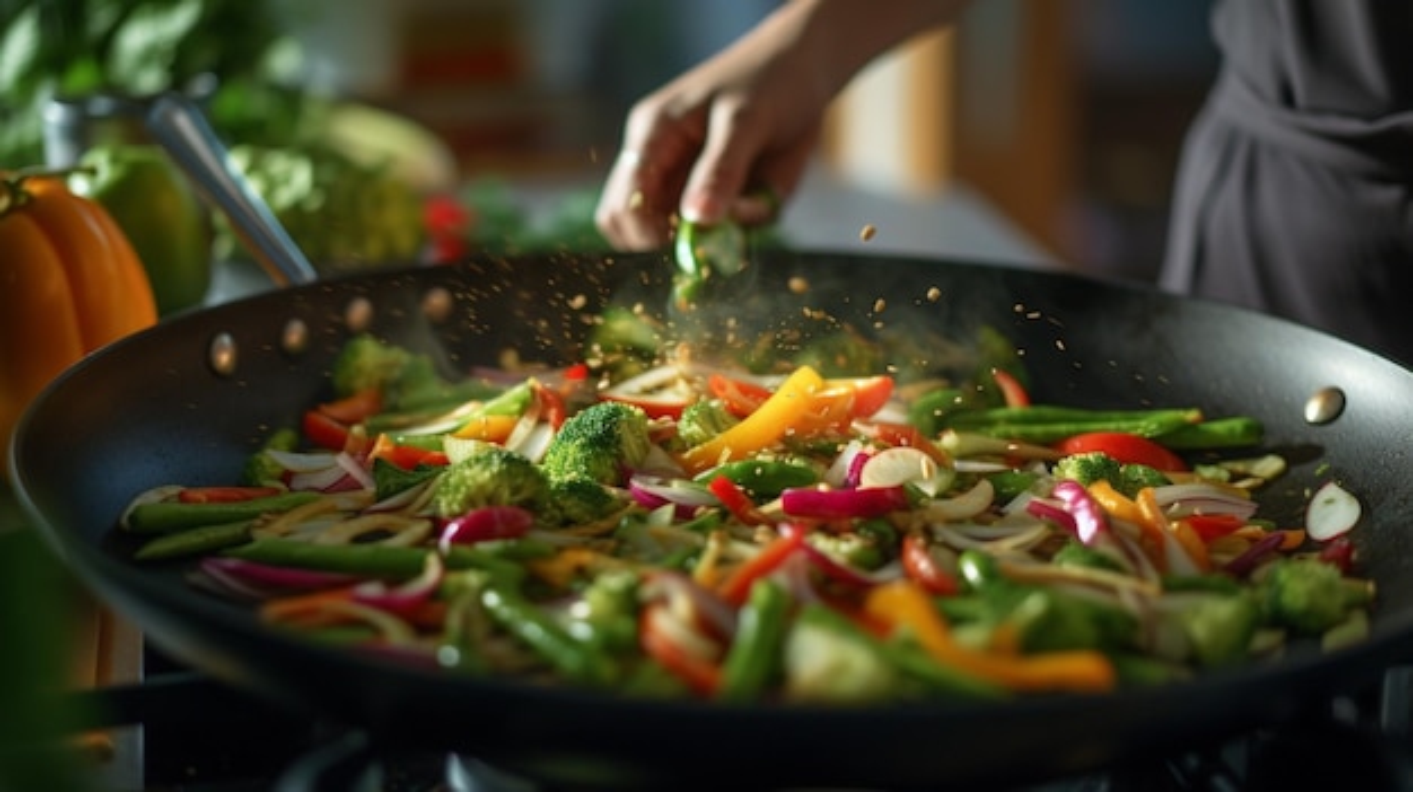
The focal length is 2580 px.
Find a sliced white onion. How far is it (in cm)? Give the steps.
Position in the image: (1204, 499)
Opposite edges: (1154, 497), (1256, 504)
Span in the image = sqrt((1256 - 1154)**2 + (504 - 497)**2) = 102 px
Real span ~ 3.5 cm
Distance = focal length * real span / span in the image = 2580 * 3.5 / 102 = 88.5 cm
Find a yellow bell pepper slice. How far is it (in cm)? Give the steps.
Position in the image: (761, 423)
Opposite edges: (689, 470), (825, 382)
Span in the image = sqrt((825 - 689)**2 + (470 - 382)**2) = 162 px
Real span ~ 5.7 cm
Distance = focal length * real span / span in the image = 2580 * 5.7 / 162 = 90.8 cm
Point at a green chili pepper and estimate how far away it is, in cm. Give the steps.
Position in the image: (208, 513)
Opposite edges: (123, 522), (321, 495)
Span in the image = sqrt((321 - 123)**2 + (522 - 495)**2) = 200 px
Real span ~ 6.6 cm
Distance = focal length * real span / span in the image = 2580 * 6.6 / 200 = 85.1 cm
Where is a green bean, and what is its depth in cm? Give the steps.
Position in the image: (366, 558)
Opposite edges: (226, 551), (522, 569)
Span in the image = sqrt((522 - 226)**2 + (569 - 551)**2) = 297 px
Real span ~ 9.2 cm
Distance = focal length * real span / span in the image = 2580 * 9.2 / 297 = 79.9 cm
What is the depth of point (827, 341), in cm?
100.9
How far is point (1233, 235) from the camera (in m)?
1.161
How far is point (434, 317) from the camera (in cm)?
103.8
